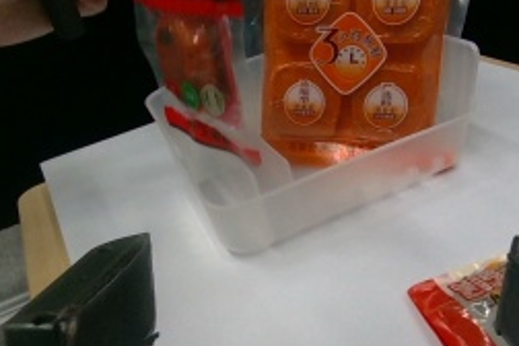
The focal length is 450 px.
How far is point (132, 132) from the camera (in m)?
0.54
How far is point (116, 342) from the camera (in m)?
0.07
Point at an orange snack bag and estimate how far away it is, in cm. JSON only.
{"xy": [353, 44], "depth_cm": 35.5}
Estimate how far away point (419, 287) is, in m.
0.27
